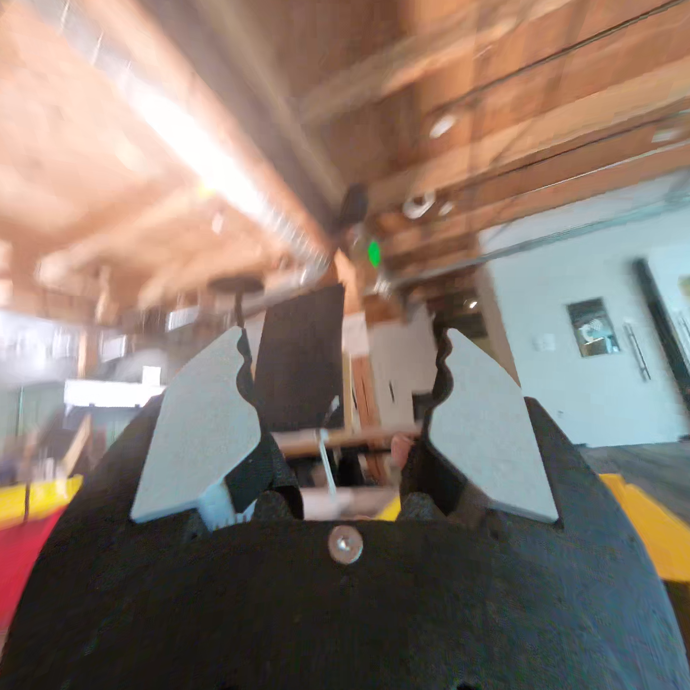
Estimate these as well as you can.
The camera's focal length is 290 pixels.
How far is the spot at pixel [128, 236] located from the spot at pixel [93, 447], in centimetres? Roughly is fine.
approximately 260 centimetres
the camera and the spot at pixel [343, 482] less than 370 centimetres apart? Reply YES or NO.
YES
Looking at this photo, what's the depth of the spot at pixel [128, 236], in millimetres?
approximately 3728 millimetres
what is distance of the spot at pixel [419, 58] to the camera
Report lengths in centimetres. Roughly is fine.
approximately 202 centimetres
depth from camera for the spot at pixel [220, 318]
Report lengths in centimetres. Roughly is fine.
approximately 500 centimetres
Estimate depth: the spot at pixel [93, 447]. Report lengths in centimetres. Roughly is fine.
approximately 274 centimetres
